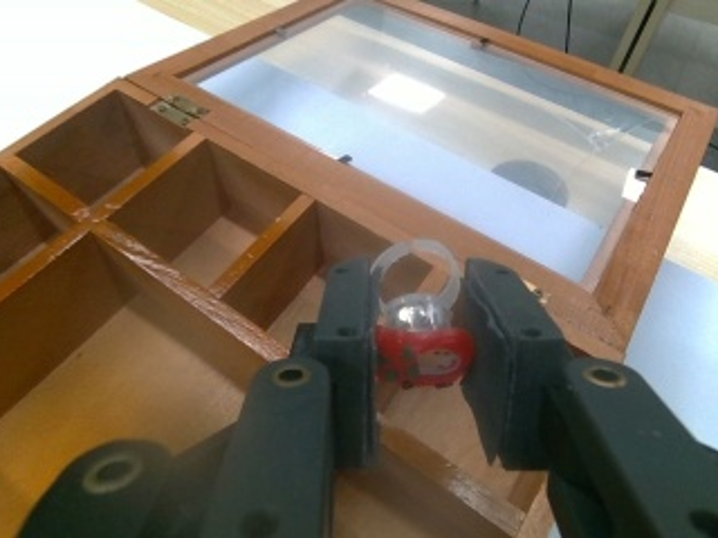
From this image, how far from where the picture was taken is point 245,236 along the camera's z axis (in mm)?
249

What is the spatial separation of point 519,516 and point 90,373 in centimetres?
17.9

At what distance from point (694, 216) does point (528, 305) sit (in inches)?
10.21

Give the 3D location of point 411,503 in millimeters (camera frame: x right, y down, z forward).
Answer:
(19, 85, 175)

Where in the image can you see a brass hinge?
(178, 108)

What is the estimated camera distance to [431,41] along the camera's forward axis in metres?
0.310

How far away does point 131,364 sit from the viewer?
0.700 feet

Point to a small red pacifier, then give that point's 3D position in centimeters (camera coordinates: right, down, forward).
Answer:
(416, 350), at (1.1, 1.5, 8.9)

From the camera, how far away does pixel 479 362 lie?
8.8 centimetres

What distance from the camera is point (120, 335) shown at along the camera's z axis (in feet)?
0.724

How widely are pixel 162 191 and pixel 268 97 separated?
12.2 cm

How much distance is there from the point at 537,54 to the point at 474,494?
0.861ft

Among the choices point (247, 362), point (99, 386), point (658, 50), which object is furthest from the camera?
point (658, 50)

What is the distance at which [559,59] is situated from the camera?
0.291m

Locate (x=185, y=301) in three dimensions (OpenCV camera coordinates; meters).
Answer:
(-0.062, 0.012, 0.175)

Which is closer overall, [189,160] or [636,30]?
[189,160]

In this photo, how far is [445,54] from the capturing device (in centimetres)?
30.4

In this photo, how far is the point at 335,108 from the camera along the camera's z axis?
0.298 meters

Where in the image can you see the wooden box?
(155, 299)

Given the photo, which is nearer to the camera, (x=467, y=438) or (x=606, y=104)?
(x=467, y=438)
